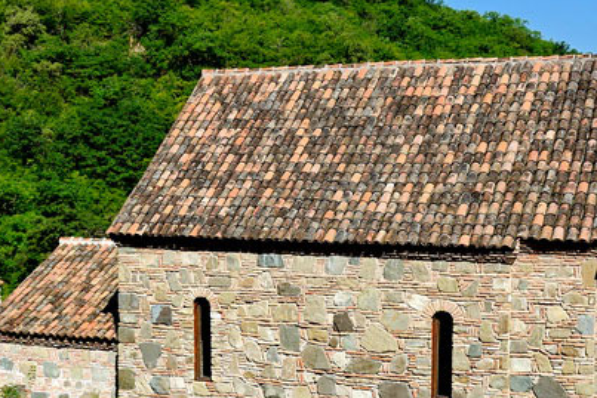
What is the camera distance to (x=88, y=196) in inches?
1200

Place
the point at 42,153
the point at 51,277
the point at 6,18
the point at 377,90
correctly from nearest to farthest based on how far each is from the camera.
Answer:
1. the point at 377,90
2. the point at 51,277
3. the point at 42,153
4. the point at 6,18

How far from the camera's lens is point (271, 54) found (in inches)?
1643

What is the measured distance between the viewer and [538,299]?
11742 millimetres

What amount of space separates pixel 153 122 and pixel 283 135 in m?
22.3

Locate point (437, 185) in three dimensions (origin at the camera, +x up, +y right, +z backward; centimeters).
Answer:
(20, 217, -1283)

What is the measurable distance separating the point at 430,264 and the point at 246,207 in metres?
3.30

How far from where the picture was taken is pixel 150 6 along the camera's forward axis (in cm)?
4514

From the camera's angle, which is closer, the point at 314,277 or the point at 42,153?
the point at 314,277

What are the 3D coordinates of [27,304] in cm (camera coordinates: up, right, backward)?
(-214, -544, -1692)

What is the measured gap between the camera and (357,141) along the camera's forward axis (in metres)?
14.0

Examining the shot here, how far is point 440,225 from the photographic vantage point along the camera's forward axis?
12.3 meters

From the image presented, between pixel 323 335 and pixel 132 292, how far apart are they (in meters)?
3.71

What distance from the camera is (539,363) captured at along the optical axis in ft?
38.6

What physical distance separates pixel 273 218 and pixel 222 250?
42.2 inches

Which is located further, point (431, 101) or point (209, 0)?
point (209, 0)

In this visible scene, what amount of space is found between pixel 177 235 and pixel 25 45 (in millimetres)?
32485

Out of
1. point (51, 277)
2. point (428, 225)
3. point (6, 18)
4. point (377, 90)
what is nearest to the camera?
point (428, 225)

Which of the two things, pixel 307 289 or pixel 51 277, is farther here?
pixel 51 277

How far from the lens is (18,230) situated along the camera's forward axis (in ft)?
93.8

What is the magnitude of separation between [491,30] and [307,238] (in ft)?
124

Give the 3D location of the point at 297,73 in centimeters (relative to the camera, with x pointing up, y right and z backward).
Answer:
(234, -1, -1578)

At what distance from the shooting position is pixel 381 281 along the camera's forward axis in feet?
41.4
